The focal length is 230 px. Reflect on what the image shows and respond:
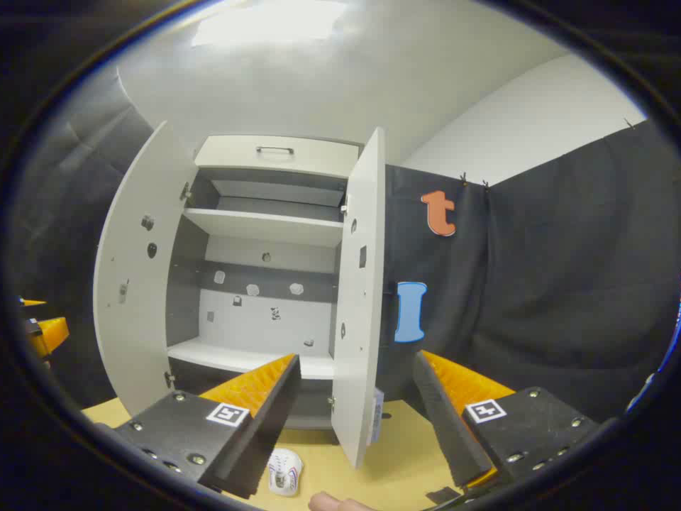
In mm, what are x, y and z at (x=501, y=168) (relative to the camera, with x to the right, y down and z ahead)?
(1068, -679, 1134)

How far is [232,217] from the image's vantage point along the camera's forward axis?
0.59 m

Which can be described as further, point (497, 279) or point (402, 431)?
point (497, 279)

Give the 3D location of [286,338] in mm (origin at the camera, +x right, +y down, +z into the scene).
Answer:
(-205, 345, 775)

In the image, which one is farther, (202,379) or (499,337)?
(499,337)

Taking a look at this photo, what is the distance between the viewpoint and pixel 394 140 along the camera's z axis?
2358mm

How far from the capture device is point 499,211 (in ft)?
3.31

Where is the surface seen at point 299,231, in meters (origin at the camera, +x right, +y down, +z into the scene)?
(-0.128, -0.084, 0.699)

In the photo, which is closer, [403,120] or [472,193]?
[472,193]

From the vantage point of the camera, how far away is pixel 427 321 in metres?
0.94

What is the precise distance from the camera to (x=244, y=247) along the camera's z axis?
809 mm

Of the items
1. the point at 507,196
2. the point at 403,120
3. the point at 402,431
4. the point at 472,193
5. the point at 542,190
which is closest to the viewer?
the point at 402,431

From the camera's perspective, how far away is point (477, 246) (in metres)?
1.02

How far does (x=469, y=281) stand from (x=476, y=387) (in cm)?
104.9

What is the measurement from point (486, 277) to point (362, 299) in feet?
3.15

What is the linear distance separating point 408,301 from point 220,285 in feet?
2.56

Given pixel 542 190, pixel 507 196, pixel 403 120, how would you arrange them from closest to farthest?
pixel 542 190, pixel 507 196, pixel 403 120

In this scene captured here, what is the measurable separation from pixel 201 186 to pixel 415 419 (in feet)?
4.19

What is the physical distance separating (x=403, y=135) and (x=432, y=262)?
6.834 ft

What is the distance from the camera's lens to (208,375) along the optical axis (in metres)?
0.66

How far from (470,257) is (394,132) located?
79.60 inches

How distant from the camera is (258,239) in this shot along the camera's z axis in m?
0.82

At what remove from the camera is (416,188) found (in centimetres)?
108.2
